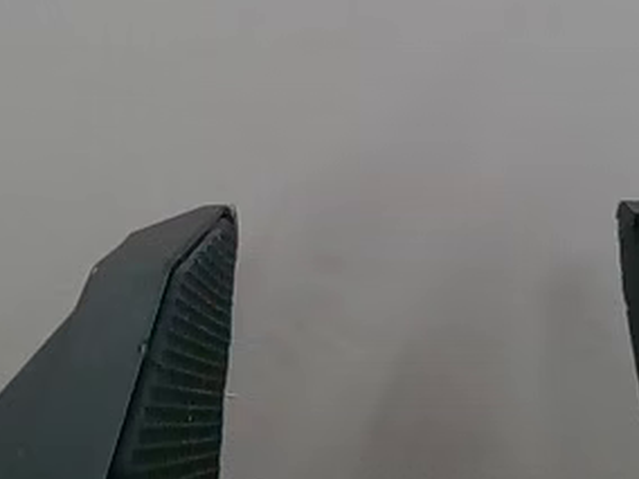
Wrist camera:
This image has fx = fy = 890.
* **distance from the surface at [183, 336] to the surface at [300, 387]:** 1.5 inches
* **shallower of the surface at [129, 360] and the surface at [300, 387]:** the surface at [129, 360]
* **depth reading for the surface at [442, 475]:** 4.2 inches
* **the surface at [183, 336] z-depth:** 3.1 inches
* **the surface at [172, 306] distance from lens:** 3.0 inches
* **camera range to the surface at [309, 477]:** 4.2 inches
